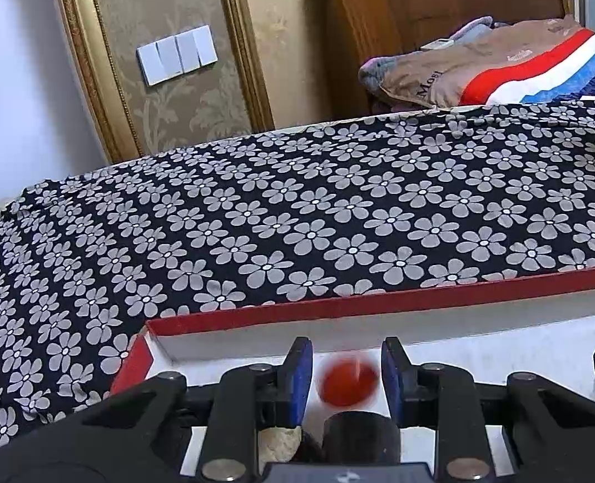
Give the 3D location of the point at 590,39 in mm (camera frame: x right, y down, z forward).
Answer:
(1194, -867, 1267)

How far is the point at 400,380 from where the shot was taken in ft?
0.34

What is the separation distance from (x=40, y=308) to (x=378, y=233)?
0.31 m

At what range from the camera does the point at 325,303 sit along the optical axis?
20.6 centimetres

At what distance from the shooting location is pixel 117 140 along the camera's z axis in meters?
0.81

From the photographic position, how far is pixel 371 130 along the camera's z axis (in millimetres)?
469

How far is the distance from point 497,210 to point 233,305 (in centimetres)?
21.5

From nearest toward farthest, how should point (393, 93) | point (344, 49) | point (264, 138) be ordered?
point (264, 138)
point (393, 93)
point (344, 49)

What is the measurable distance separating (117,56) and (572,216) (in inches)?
33.29

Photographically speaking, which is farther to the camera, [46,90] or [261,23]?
[261,23]

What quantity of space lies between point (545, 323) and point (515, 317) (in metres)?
0.02

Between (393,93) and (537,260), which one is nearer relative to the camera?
(537,260)

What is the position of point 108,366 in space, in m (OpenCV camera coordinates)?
(-0.127, 0.081, 0.247)

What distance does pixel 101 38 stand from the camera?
703mm

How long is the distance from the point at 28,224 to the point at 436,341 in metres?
0.52

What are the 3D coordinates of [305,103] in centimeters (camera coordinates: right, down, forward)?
(1.5, -38.7, 112.5)

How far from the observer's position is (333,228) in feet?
1.07

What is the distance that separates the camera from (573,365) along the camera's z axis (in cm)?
17.4

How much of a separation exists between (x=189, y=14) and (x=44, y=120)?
1.305 ft

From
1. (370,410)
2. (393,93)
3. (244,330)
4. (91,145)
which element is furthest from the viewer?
(393,93)

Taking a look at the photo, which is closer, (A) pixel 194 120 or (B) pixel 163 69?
(B) pixel 163 69

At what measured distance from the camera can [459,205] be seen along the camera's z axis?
0.32 metres

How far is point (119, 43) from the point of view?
742 mm
